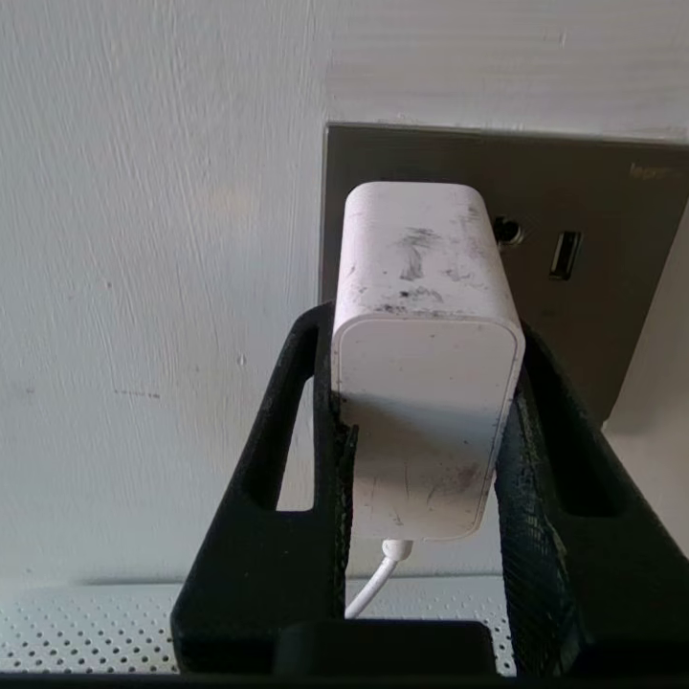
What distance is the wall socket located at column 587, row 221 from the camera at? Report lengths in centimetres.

14.6 centimetres.

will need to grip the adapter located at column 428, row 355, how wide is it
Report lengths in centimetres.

3.0 centimetres.

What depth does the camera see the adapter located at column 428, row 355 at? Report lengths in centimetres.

9.8 centimetres.

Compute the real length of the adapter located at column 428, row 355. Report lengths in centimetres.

7.2 centimetres.

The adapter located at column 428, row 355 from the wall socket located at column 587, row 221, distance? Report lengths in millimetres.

71 millimetres.

